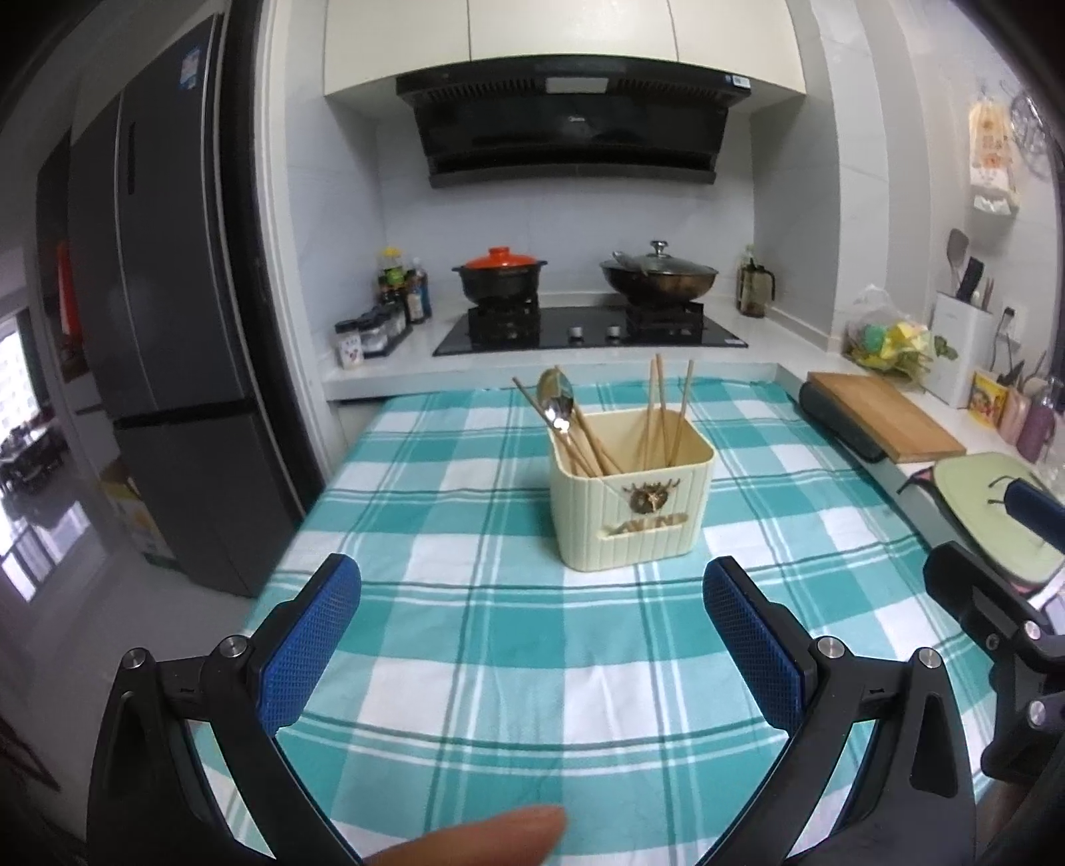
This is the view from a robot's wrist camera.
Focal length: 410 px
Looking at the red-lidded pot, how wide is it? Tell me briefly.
Maybe 19.7 cm.
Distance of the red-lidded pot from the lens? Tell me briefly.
Estimated at 94.9 cm.
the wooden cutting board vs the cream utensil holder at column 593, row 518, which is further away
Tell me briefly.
The wooden cutting board is deeper.
